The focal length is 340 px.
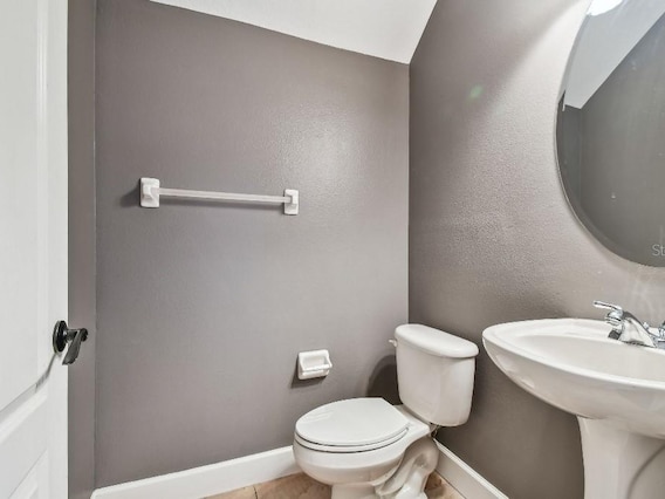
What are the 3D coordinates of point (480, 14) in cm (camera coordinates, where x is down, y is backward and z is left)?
(-97, -138, -62)

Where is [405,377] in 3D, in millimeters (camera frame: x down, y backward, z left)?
(549, -1435, -316)

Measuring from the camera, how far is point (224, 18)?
4.88 feet

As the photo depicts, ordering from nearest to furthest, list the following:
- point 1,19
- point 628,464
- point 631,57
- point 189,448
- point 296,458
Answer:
1. point 1,19
2. point 628,464
3. point 631,57
4. point 296,458
5. point 189,448

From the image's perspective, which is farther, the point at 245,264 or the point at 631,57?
the point at 245,264

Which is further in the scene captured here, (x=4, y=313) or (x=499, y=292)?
(x=499, y=292)

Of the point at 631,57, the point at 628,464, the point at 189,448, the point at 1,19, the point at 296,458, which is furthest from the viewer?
the point at 189,448

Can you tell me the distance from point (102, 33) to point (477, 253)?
171cm

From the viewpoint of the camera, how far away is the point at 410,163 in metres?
1.81

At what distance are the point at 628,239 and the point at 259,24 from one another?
1.64m

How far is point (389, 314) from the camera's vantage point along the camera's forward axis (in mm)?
1781

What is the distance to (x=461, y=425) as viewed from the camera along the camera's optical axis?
4.80 feet

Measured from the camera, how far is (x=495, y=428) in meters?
1.28

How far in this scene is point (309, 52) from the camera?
1.62 meters

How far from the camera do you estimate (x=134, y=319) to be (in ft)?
4.56

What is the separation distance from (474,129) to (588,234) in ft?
2.08

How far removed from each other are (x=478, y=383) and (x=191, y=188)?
4.73 feet

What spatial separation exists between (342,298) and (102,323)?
100cm

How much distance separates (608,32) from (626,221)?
1.84 feet

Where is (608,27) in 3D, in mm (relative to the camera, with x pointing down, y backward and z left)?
(-650, -957, -810)

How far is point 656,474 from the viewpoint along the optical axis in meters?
0.72

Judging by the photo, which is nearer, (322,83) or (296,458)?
(296,458)

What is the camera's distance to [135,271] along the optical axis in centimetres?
139
